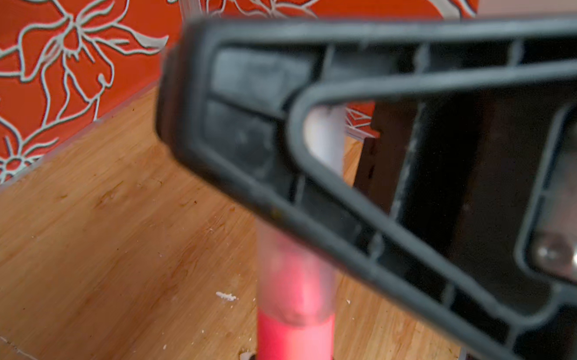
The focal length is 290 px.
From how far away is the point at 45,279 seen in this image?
0.393 m

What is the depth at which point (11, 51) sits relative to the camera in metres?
0.459

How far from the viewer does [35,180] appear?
1.618 ft

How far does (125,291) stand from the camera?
39.0 cm

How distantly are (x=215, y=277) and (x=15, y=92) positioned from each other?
436mm

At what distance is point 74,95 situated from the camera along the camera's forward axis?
22.15 inches

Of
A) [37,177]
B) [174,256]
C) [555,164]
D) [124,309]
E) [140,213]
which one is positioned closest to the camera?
[555,164]

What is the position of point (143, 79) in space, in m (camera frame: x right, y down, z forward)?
(-0.329, -0.212, 0.682)

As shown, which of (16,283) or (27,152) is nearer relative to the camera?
(16,283)

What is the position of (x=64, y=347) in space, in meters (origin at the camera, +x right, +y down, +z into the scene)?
(-0.274, 0.192, 0.345)

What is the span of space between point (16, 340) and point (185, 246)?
8.71 inches

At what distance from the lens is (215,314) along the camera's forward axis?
37.8cm

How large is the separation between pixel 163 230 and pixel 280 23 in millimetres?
462

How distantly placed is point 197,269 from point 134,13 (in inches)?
19.96

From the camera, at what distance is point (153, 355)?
0.345 m

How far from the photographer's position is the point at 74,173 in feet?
1.668

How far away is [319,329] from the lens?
5.5cm

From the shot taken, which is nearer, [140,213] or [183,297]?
[183,297]

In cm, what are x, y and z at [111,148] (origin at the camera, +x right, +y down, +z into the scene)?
(-32.8, -5.3, 54.8)

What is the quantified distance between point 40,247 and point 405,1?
0.661 metres

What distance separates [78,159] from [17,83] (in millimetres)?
135

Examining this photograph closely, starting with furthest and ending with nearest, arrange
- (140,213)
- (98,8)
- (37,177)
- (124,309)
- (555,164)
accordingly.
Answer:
(98,8)
(37,177)
(140,213)
(124,309)
(555,164)

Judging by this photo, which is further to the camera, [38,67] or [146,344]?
[38,67]
